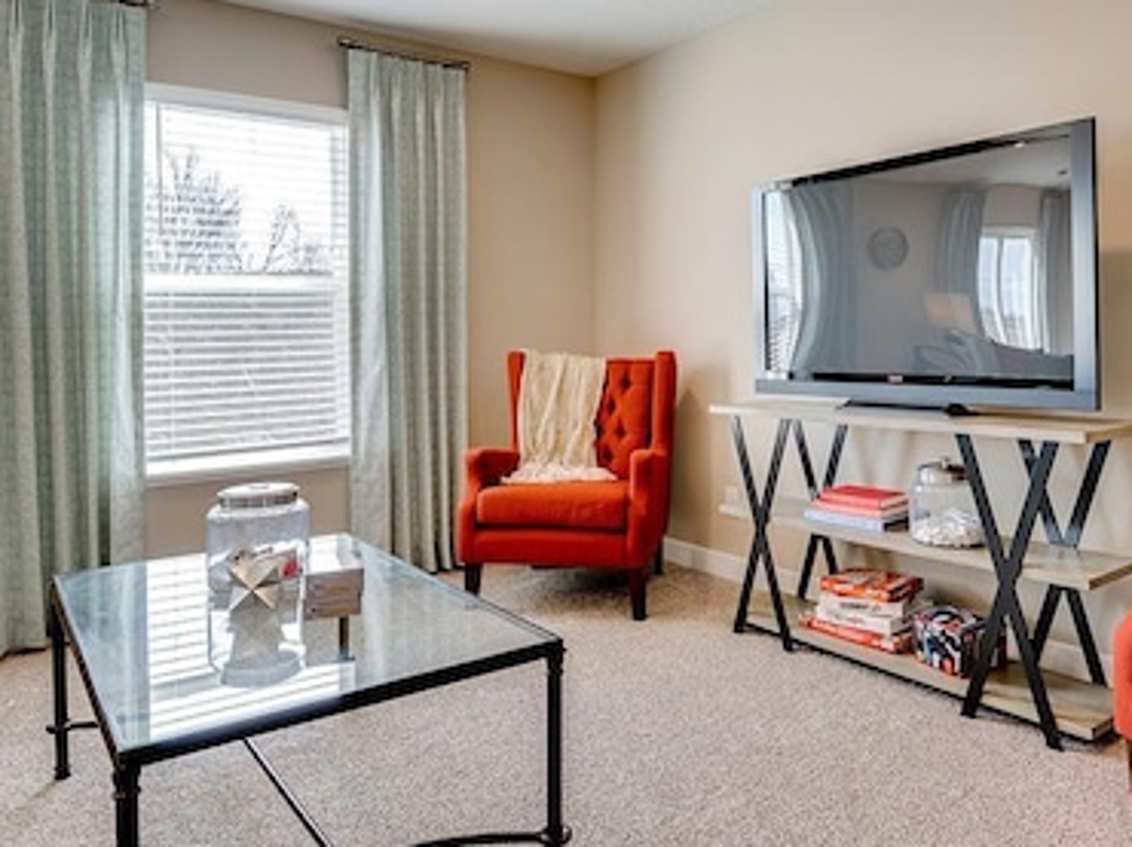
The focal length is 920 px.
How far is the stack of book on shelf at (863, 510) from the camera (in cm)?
296.5
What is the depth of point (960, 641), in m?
2.71
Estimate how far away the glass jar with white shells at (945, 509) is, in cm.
286.7
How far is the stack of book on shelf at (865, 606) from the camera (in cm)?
295.9
